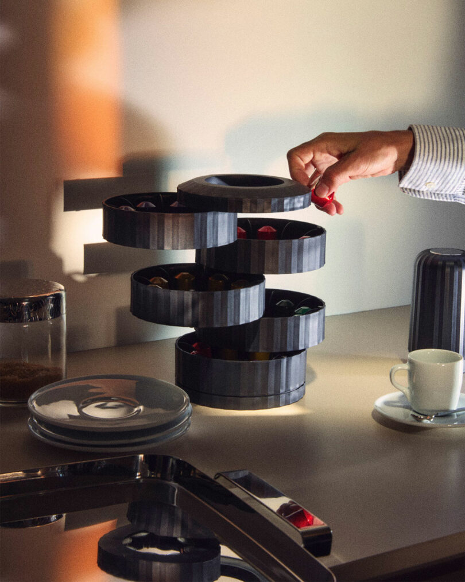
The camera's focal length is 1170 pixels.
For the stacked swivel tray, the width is 0.9 ft.
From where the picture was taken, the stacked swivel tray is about 4.4 ft away.
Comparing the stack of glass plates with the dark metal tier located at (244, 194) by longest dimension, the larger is the stack of glass plates.
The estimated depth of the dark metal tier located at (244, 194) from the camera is 4.1 ft.
